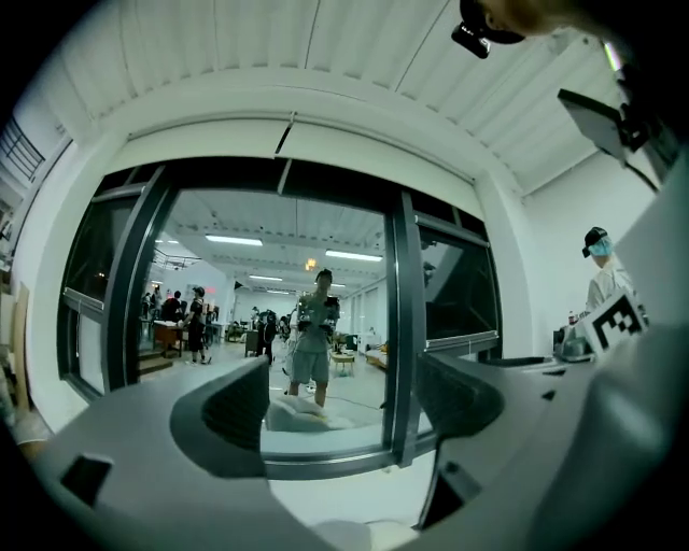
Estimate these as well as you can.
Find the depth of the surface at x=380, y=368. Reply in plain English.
Roughly 13 feet from the viewpoint.
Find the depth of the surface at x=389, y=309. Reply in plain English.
Roughly 3 feet from the viewpoint.
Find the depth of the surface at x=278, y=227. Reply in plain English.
Roughly 10 feet from the viewpoint.
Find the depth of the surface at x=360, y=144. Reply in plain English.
Roughly 3 feet from the viewpoint.
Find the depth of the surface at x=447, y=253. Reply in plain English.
Roughly 3 feet from the viewpoint.
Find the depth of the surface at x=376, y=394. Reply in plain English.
Roughly 8 feet from the viewpoint.
